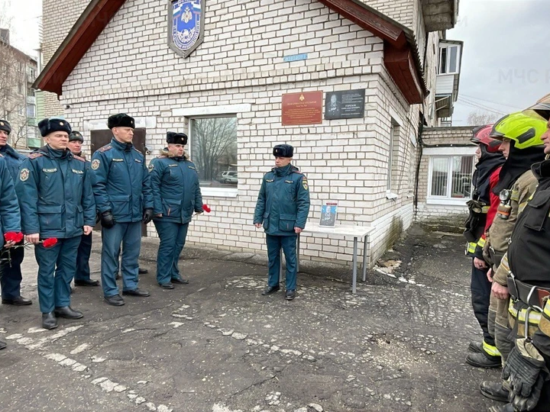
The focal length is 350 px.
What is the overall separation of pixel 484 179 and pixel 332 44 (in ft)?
11.2

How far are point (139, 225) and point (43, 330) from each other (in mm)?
1478

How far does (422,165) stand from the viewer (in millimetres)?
11074

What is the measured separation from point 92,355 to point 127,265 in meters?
1.53

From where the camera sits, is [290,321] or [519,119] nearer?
[519,119]

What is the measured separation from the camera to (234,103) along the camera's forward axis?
6.18 meters

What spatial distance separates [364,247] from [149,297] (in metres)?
2.89

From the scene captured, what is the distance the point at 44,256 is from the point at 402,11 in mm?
7992

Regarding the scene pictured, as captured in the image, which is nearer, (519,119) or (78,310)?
(519,119)

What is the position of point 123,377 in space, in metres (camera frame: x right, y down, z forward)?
(-1.14, 1.30, 2.73)

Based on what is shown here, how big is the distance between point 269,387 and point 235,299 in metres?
1.82

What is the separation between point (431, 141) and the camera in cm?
1084

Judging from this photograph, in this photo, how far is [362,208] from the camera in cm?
520

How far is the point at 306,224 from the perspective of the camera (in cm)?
490

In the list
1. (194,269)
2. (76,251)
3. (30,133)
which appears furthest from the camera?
(30,133)

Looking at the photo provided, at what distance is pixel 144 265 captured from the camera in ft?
19.2

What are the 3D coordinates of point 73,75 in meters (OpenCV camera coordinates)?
(-4.26, -2.80, 7.79)

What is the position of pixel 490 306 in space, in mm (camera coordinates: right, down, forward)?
(1526, 713, 2336)

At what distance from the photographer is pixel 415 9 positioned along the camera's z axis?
7636mm

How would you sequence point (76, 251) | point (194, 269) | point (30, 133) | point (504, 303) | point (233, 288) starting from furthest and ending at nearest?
point (30, 133), point (194, 269), point (233, 288), point (76, 251), point (504, 303)

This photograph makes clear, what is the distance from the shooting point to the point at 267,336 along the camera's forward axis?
3322mm

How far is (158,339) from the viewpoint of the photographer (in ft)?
10.9

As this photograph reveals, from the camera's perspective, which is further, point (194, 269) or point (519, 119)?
point (194, 269)
